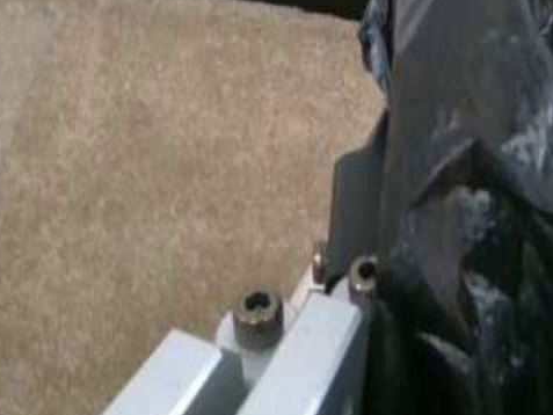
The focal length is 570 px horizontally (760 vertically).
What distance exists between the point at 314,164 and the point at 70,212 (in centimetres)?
22.4

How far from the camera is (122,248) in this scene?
49.4 centimetres

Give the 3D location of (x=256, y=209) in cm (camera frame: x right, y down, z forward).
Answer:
(-1.6, 0.0, 53.6)

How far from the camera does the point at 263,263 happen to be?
1.658 ft

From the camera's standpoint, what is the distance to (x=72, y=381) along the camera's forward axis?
0.43 metres

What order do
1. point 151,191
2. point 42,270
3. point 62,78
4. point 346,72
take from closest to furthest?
point 42,270 → point 151,191 → point 62,78 → point 346,72

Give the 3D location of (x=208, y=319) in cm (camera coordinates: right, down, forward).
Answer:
(-5.2, 6.6, 47.1)

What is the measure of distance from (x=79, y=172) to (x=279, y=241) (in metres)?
0.18

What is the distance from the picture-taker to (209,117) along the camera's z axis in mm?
587

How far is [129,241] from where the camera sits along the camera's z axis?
1.638 feet

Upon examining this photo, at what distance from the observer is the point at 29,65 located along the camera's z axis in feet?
1.92

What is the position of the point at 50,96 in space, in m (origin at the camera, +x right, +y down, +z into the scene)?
(-0.210, -0.080, 0.568)

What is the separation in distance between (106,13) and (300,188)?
0.27 metres

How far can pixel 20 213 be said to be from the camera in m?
0.50

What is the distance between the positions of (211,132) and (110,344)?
0.19 m

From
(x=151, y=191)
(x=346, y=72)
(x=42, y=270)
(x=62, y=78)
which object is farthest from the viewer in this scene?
(x=346, y=72)

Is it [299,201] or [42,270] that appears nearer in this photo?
[42,270]

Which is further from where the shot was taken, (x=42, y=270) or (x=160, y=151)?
(x=160, y=151)

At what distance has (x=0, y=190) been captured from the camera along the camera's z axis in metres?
0.51

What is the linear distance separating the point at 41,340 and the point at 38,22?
28.7 cm

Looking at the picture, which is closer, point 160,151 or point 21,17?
point 160,151

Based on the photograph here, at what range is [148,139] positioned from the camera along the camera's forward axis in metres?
0.56
